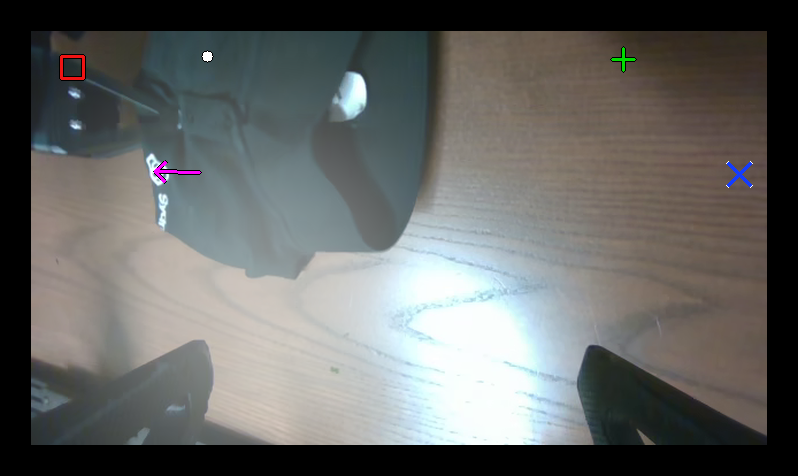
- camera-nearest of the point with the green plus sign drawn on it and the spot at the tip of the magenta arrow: the point with the green plus sign drawn on it
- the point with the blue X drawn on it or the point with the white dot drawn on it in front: the point with the blue X drawn on it
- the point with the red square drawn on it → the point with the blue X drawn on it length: 403 mm
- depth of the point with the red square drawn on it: 245 mm
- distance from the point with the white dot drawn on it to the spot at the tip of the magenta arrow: 99 mm
